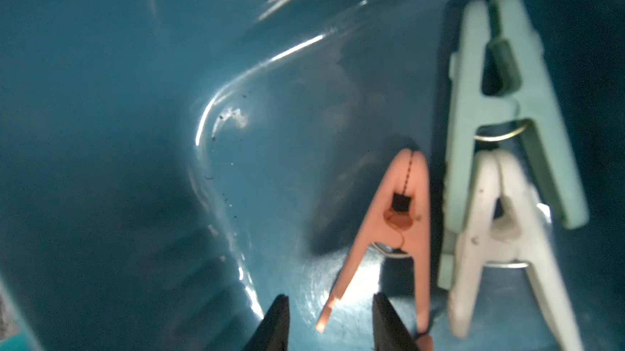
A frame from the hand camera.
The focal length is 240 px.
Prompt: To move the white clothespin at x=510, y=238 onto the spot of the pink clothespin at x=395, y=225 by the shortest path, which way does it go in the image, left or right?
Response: Left

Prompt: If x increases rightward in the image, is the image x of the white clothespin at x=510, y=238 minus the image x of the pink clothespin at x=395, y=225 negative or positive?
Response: Positive

